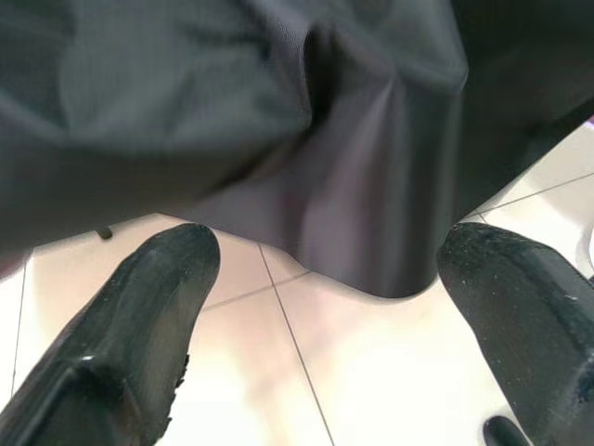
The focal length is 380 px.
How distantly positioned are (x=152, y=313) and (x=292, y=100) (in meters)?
0.079

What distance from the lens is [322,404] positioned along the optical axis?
2.256ft

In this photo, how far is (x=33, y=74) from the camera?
107 millimetres

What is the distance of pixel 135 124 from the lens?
108 millimetres

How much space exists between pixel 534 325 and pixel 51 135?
0.123 m

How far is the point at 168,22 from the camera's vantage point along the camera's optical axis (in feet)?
0.390

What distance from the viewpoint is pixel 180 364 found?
78 millimetres

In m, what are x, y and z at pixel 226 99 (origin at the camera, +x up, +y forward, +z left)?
(0.037, 0.113, 0.022)

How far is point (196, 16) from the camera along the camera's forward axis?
12.0 cm

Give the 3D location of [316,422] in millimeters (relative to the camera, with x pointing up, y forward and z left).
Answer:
(-350, 659, -26)

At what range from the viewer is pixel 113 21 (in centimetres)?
11.8

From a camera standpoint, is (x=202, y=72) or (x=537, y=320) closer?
(x=537, y=320)

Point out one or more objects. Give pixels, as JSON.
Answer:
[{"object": "hanging cloth", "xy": [371, 186]}]

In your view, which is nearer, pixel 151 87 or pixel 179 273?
pixel 179 273

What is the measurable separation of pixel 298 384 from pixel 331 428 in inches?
3.71

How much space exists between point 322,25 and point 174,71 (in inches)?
1.86

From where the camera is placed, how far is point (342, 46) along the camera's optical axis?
11.4 centimetres
